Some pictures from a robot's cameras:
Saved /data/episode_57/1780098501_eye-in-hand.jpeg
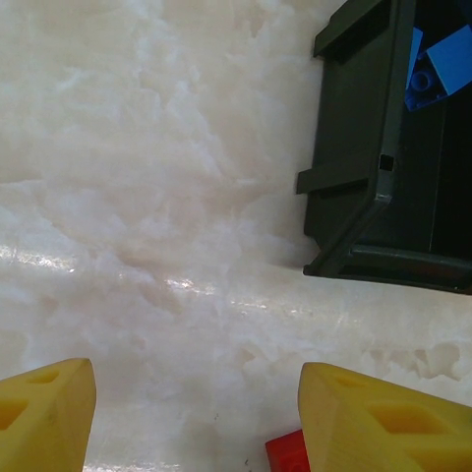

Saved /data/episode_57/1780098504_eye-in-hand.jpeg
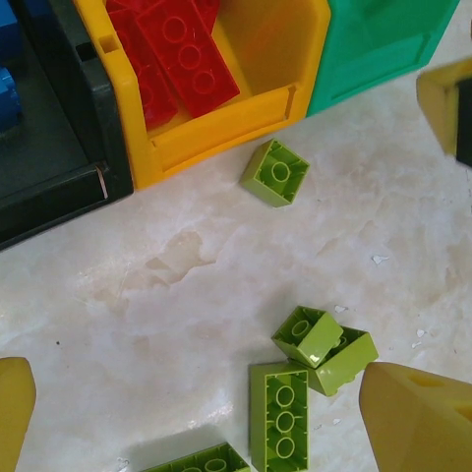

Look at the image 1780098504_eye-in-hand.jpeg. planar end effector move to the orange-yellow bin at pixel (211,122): right by 0.3 inches / up by 1.4 inches
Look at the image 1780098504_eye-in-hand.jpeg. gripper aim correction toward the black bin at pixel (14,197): left by 3.3 inches / up by 0.4 inches
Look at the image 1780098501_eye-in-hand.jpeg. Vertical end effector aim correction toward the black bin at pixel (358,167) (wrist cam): up
